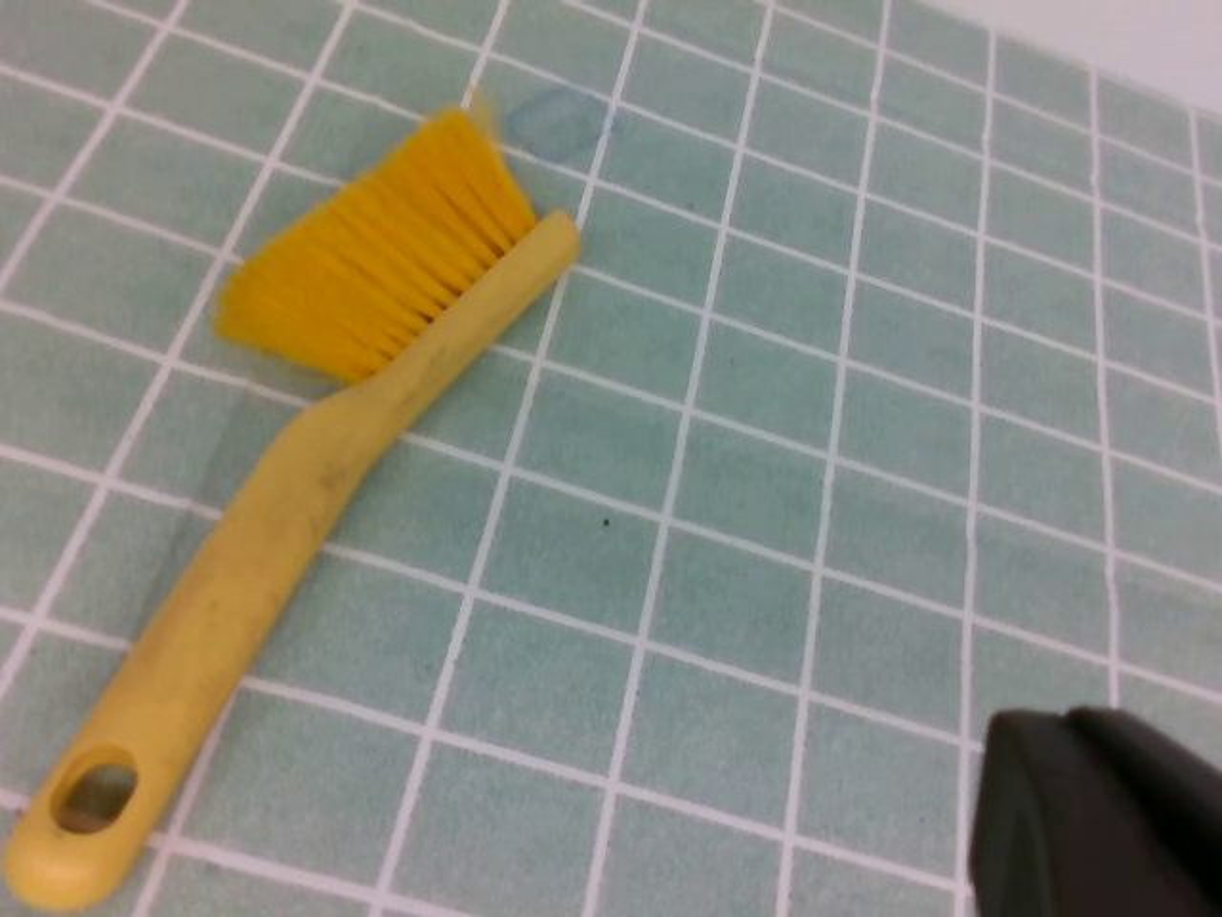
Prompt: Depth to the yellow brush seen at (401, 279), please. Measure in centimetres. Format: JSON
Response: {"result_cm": 32.2}

